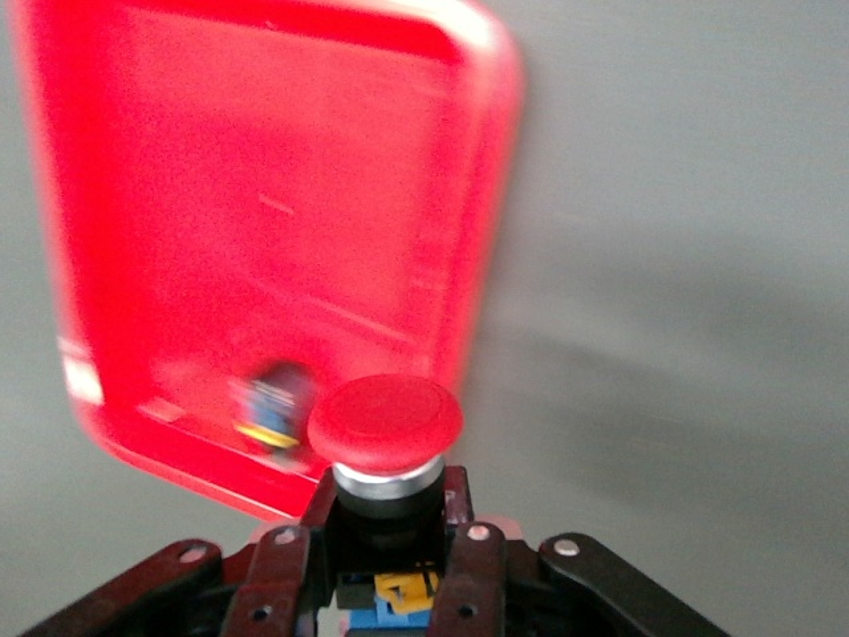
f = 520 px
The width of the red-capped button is 3.7 cm.
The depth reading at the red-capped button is 12.4 cm.
